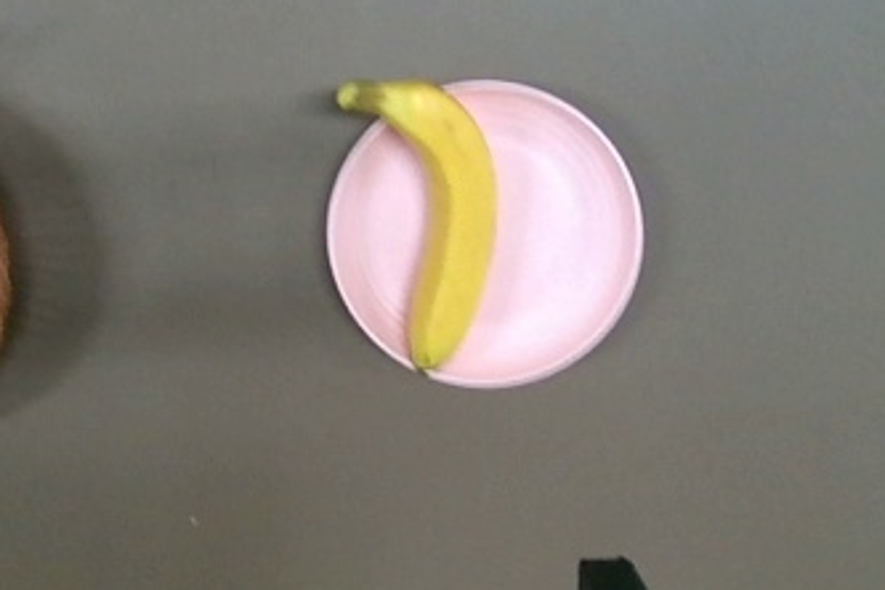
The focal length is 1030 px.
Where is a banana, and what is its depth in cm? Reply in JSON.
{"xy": [418, 107], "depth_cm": 62.2}
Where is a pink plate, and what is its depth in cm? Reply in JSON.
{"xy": [570, 224], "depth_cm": 66.4}
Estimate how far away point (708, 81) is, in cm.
64.5
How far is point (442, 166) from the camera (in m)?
0.64
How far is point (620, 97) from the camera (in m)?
0.65
